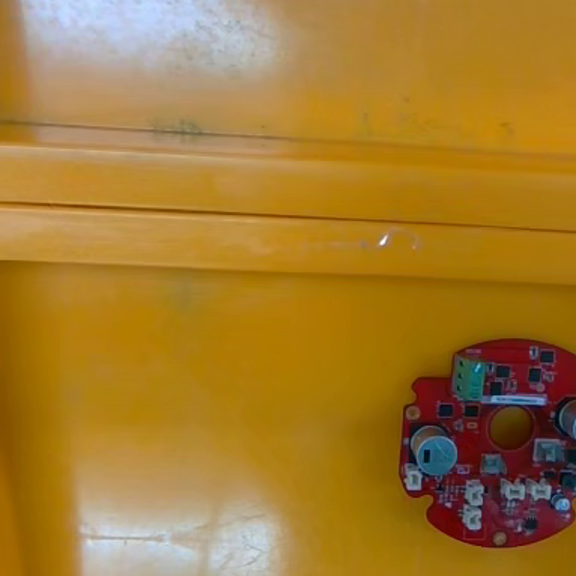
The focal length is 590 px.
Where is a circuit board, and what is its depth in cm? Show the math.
Position in the image: (510, 439)
Endpoints: (508, 342), (508, 546)
Size in the image = 546 − 342 = 204 px
Real size ≈ 8.9 cm
Depth = focal length × real size ÷ size in the image = 590 × 8.9 ÷ 204 = 25.7 cm
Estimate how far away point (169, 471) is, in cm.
25.3
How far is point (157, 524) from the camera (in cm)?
26.1
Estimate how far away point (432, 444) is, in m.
0.23
